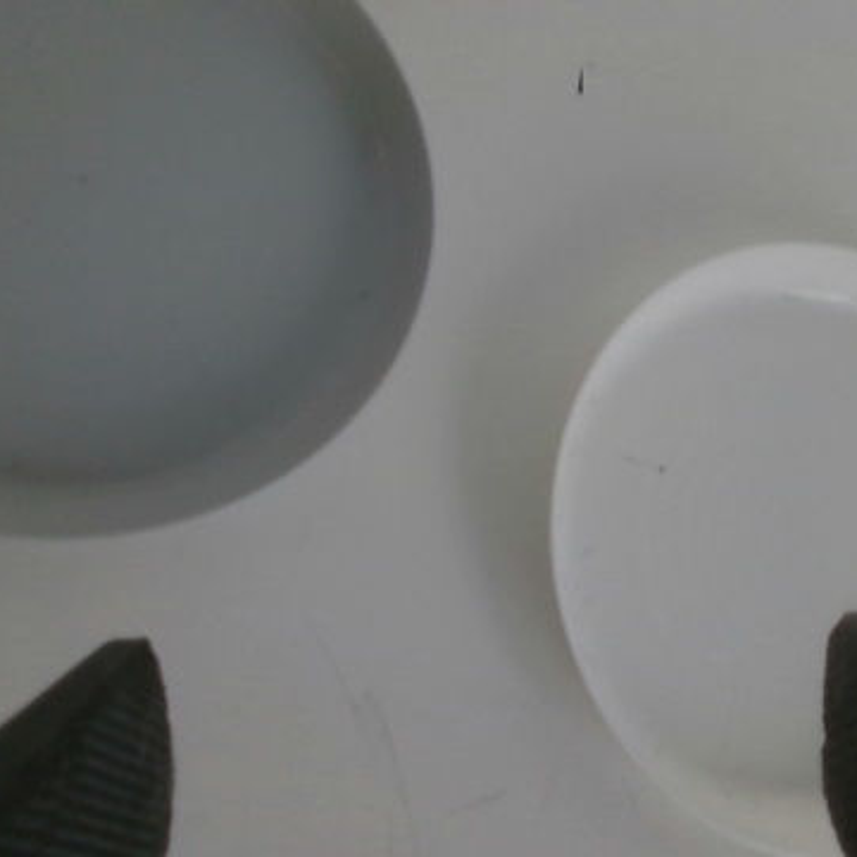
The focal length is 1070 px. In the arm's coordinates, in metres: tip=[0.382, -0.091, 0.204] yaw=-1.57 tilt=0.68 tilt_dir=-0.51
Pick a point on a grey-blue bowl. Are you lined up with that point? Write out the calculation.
Grey-blue bowl: at (67, 239)
Spot straight below the gripper: (251, 682)
Gap right in the picture ≈ -0.048 m
Gap up in the picture ≈ 0.117 m
Picture right, in the arm's axes = (cos(yaw), sin(yaw)) = (cos(-1.57), sin(-1.57)) = (0.001, -1.000)
Picture up, in the arm's axes = (-sin(yaw), cos(yaw)) = (1.000, 0.001)
Move = gap right * picture right + gap up * picture up = -0.048 * (0.001, -1.000) + 0.117 * (1.000, 0.001) = (0.117, 0.048) m
Target = tip + move = (0.382, -0.091) + (0.117, 0.048) = (0.499, -0.043) m
Length of the move = sqrt(0.117^2 + 0.048^2) = 0.126 m
Lined up (within 0.02 m)? 0.126 >= 0.02, so no
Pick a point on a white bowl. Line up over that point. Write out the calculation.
White bowl: at (815, 536)
Spot straight below the gripper: (251, 682)
Gap right in the picture ≈ 0.179 m
Gap up in the picture ≈ 0.036 m
Picture right, in the arm's axes = (cos(yaw), sin(yaw)) = (cos(-1.57), sin(-1.57)) = (0.001, -1.000)
Picture up, in the arm's axes = (-sin(yaw), cos(yaw)) = (1.000, 0.001)
Move = gap right * picture right + gap up * picture up = 0.179 * (0.001, -1.000) + 0.036 * (1.000, 0.001) = (0.036, -0.179) m
Target = tip + move = (0.382, -0.091) + (0.036, -0.179) = (0.418, -0.270) m
Length of the move = sqrt(0.036^2 + (-0.179)^2) = 0.183 m
Lined up to begin with (within 0.02 m)? 0.183 >= 0.02, so no
